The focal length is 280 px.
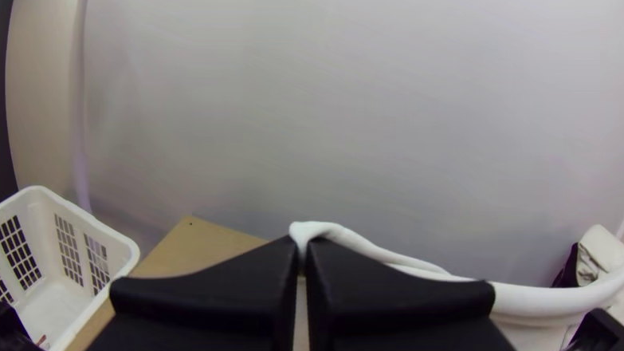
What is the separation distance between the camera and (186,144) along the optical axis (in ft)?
1.750

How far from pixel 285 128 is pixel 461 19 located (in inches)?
15.63

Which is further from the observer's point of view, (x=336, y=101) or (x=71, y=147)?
(x=71, y=147)

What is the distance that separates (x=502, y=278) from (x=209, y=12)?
93.8 centimetres

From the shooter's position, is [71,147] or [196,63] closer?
[196,63]

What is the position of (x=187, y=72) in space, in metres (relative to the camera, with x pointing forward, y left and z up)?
(0.474, 0.243, 0.203)

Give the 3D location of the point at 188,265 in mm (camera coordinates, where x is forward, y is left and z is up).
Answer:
(416, 208, -154)

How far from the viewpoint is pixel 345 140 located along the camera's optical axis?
50.5 cm

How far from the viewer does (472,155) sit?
48.9 centimetres

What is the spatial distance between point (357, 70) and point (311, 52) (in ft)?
0.286

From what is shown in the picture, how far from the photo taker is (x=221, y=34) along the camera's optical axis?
1.453ft

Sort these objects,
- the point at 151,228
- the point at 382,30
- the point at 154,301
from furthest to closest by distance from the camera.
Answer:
the point at 151,228 → the point at 382,30 → the point at 154,301

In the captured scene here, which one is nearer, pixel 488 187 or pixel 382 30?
pixel 382 30

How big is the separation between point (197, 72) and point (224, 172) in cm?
21.3

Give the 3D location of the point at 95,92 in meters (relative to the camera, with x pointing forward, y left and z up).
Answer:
(0.500, 0.533, 0.201)

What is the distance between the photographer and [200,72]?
0.474 metres

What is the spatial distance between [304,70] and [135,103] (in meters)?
0.384

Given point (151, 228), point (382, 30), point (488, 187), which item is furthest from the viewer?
point (151, 228)

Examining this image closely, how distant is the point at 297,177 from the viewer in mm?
539

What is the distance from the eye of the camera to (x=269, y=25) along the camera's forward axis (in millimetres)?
433

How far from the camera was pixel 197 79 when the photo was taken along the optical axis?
0.479 meters

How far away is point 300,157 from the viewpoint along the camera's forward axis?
20.64 inches
